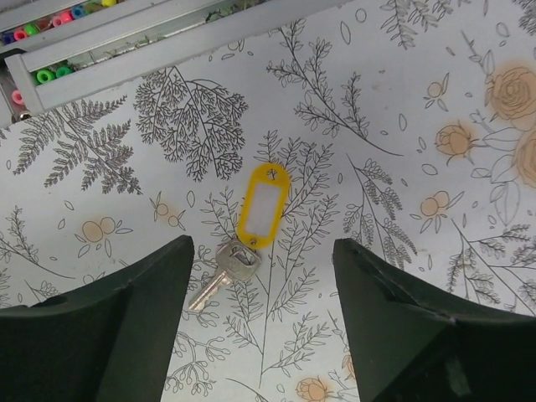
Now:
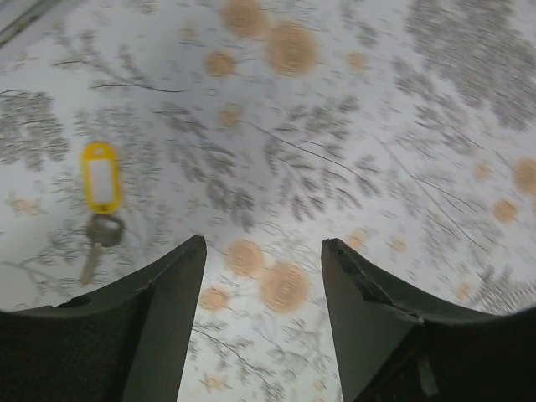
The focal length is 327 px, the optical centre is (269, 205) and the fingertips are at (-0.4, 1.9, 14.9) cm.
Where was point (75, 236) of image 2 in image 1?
[203, 266]
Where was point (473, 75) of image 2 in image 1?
out of view
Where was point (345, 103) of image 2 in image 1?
out of view
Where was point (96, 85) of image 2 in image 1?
[303, 109]
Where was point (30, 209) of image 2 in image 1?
[170, 219]
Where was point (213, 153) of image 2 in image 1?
[395, 240]
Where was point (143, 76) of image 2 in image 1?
[361, 120]
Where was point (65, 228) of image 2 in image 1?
[197, 254]
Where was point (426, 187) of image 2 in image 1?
out of view
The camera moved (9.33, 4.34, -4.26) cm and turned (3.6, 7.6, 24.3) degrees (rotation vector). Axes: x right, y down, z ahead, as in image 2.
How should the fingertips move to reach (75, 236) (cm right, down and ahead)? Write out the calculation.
In image 1: (203, 266)
Lens distortion: small
Without the rotation = (203, 266) rotated by (-3.6, -7.6, -24.3) degrees = (194, 321)
Parallax in x = 194 - 75 = 119 px
Pixels from centre = 194 - 269 = -75 px
Depth = (focal length * move right - pixels from centre * move ahead) / parallax = (327 * 9.33 - (-75) * (-4.26)) / 119 = (3050.91 - 319.5) / 119 = 2731.41 / 119 = 23.0 cm
Right of the camera ~ -13.9 cm
Down from the camera ~ 2.2 cm
From the fingertips = (right, down, depth) - fingertips = (-13.9, 2.2, 23.0) - (-0.4, 1.9, 14.9) = (-13.5, 0.3, 8.1) cm
Would closing now pinch that exact spot? no
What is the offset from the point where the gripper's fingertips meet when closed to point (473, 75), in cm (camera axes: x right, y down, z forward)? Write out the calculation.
In image 1: out of view, so can't triangulate
Depth ~ 27.2 cm
Right of the camera ~ 17.2 cm
Down from the camera ~ -11.0 cm
From the fingertips = (right, down, depth) - fingertips = (17.2, -11.0, 27.2) - (-0.4, 1.9, 14.9) = (17.6, -12.9, 12.3) cm
Would closing now pinch that exact spot? no
